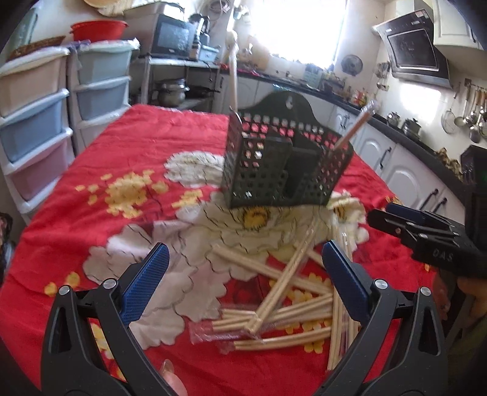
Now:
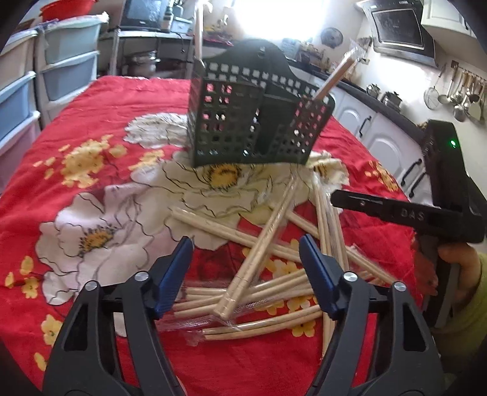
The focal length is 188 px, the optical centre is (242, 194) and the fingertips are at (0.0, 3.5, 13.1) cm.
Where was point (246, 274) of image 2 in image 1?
[271, 300]
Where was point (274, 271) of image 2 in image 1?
[293, 299]
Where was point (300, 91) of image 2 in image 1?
[323, 137]
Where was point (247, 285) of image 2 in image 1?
[272, 308]
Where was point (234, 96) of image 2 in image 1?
[266, 150]
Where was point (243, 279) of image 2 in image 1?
[269, 304]
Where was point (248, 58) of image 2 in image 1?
[277, 109]
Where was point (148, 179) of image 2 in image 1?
[192, 218]
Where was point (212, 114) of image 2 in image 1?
[248, 164]
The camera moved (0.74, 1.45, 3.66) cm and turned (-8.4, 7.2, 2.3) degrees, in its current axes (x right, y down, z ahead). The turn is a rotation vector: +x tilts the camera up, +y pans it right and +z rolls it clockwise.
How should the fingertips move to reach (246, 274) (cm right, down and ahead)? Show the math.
Match in image 1: (271, 300)
Lens distortion: too large to triangulate
Depth ≈ 12.3 cm
Right of the camera ≈ 0.2 cm
Down from the camera ≈ 5.6 cm
From the fingertips = (right, down, depth) - fingertips = (0.2, 5.6, 12.3) - (0.0, 3.5, 13.1) = (0.2, 2.1, -0.8) cm
Would closing now pinch that exact spot? no
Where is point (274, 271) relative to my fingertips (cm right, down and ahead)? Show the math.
Match in image 1: (293, 299)
Lens distortion: too large to triangulate
Depth ≈ 14.4 cm
Right of the camera ≈ 2.6 cm
Down from the camera ≈ 6.4 cm
From the fingertips = (right, down, depth) - fingertips = (2.6, 6.4, 14.4) - (0.0, 3.5, 13.1) = (2.6, 2.9, 1.3) cm
Would closing now pinch that exact spot? no
